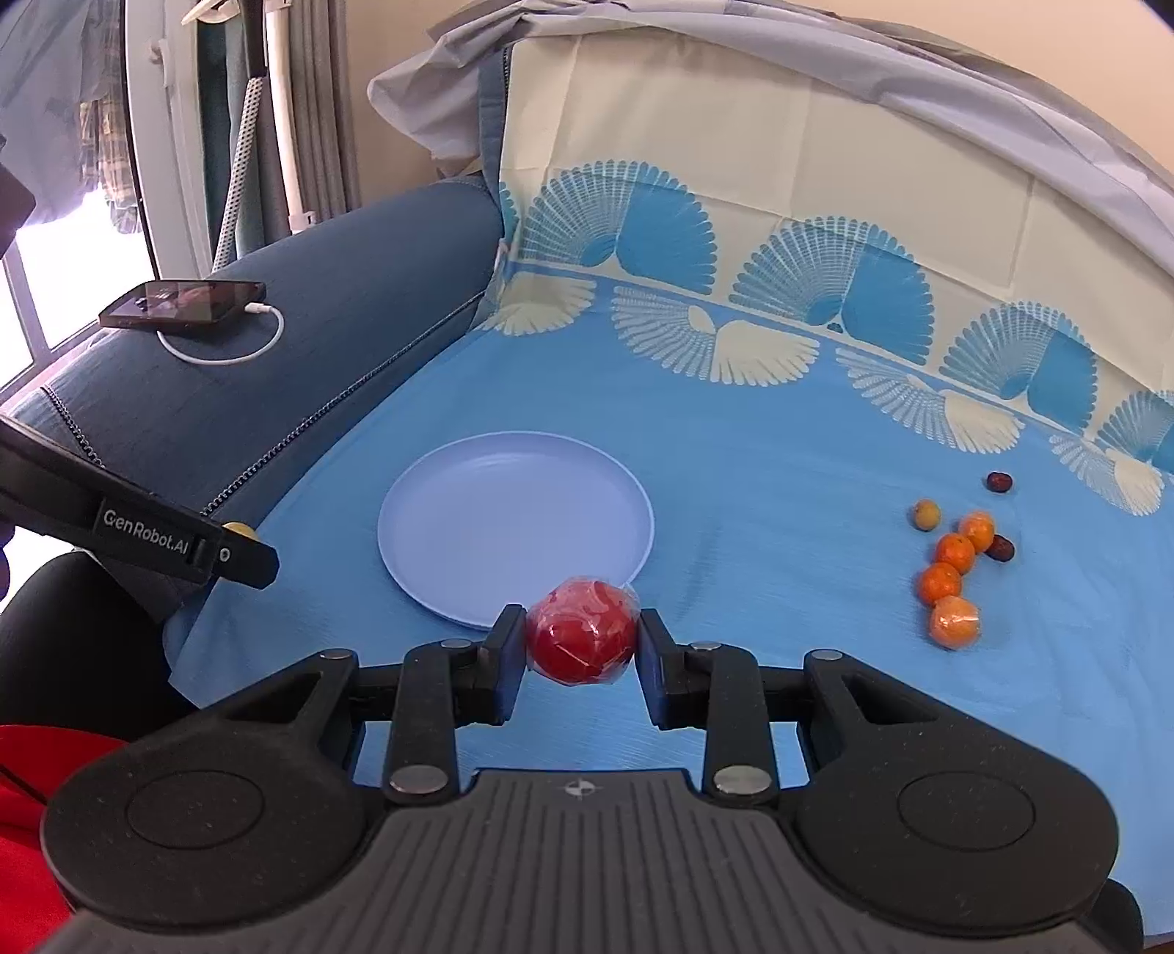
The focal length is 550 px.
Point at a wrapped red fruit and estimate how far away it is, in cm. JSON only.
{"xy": [582, 632], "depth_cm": 12.3}
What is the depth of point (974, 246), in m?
0.517
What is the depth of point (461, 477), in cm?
44.4
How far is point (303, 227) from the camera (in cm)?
77.2
